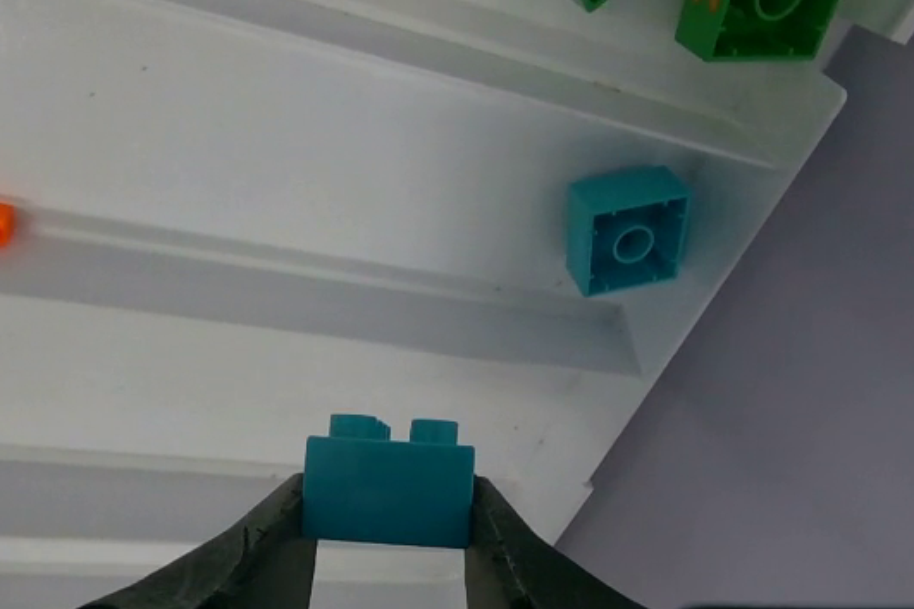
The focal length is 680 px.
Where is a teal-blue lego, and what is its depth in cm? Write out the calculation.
Position in the image: (374, 489)
Endpoints: (305, 475), (472, 485)
Span in pixels = √((472 − 305)² + (485 − 475)²) = 167 px
Real span ≈ 3.1 cm
Distance from the camera = focal length × real span / span in pixels = 680 × 3.1 / 167 = 12.6 cm
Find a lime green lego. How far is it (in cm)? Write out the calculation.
Position in the image: (722, 28)
Endpoints: (679, 28), (827, 28)
Span in pixels = 827 − 679 = 148 px
Real span ≈ 3.6 cm
Distance from the camera = focal length × real span / span in pixels = 680 × 3.6 / 148 = 16.5 cm
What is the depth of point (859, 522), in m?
0.218
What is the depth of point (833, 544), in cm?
22.6
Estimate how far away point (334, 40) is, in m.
0.152
